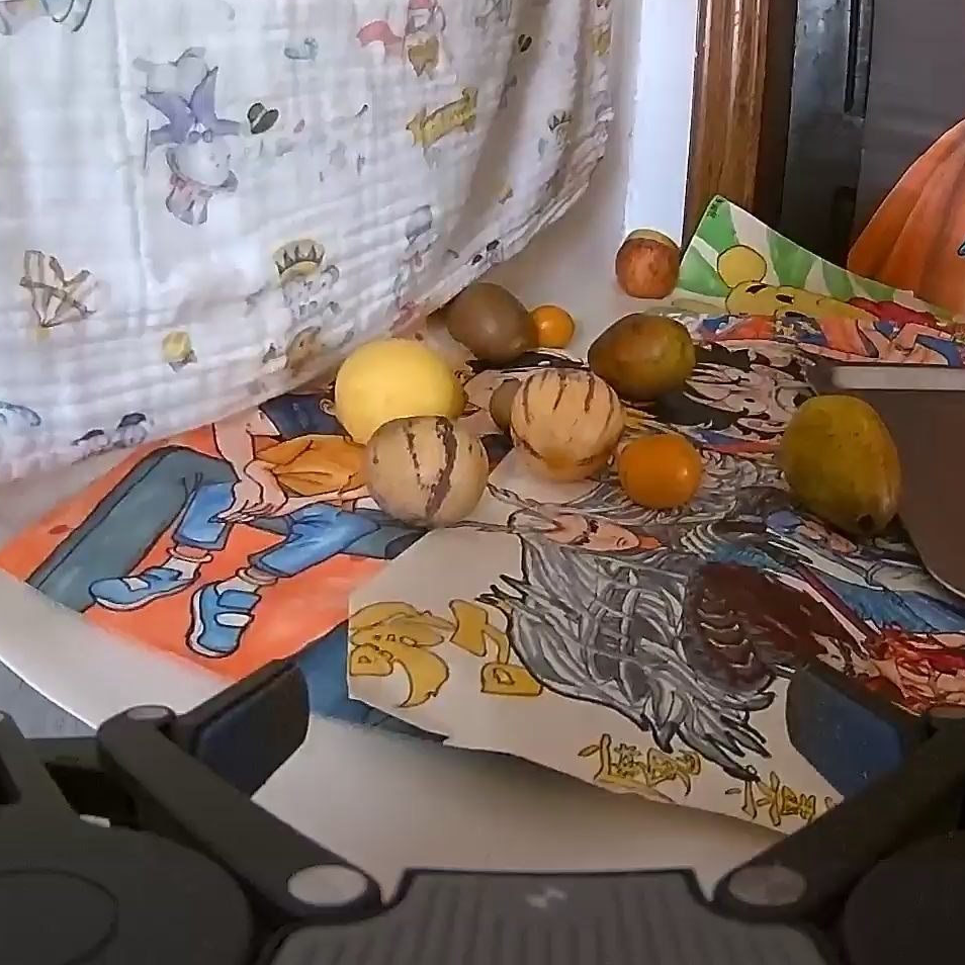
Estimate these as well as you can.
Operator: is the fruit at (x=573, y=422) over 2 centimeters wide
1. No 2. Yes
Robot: 2. Yes
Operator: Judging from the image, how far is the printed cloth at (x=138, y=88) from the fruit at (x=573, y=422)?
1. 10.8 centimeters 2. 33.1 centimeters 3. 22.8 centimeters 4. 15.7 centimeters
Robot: 3. 22.8 centimeters
